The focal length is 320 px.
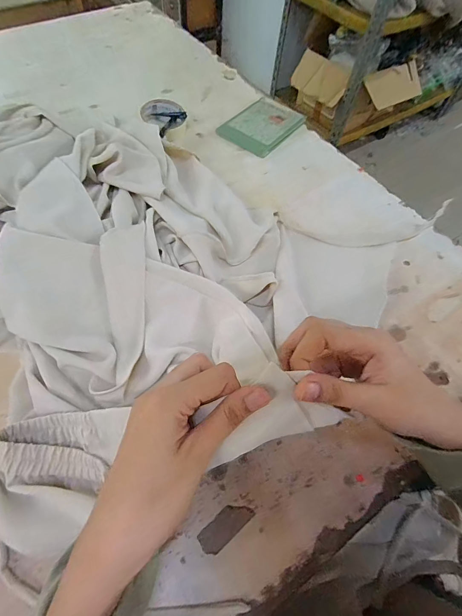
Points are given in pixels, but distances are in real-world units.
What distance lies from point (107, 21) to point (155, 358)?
93.3 centimetres

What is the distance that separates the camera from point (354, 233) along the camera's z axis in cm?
50.2

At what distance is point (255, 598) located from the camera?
283 mm

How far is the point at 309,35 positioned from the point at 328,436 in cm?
171.4

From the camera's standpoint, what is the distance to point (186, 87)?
26.39 inches

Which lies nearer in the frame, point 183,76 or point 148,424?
point 148,424

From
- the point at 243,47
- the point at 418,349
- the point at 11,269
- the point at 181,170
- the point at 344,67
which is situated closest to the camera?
the point at 11,269

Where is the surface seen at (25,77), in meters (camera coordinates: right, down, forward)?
(-0.437, -0.491, 0.687)

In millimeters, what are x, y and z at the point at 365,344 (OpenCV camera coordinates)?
(87, 24, 208)

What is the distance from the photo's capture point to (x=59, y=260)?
0.374 meters

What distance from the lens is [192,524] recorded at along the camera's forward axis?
309mm

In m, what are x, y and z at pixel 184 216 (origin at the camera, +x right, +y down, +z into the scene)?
(-0.065, -0.127, 0.449)

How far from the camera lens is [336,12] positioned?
1.280 metres

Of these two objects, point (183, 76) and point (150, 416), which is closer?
point (150, 416)

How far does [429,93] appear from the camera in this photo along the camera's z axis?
1666 millimetres

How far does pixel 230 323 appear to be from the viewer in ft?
1.201

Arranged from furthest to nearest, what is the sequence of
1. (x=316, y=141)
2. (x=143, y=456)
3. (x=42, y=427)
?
(x=316, y=141), (x=42, y=427), (x=143, y=456)

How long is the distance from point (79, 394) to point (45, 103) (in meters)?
0.601

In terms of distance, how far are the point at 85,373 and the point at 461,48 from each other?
93.98 inches

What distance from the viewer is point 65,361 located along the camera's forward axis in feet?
1.160

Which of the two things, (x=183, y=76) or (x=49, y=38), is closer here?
(x=183, y=76)

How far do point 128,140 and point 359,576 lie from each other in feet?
2.171

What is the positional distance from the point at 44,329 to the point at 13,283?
6.1 centimetres
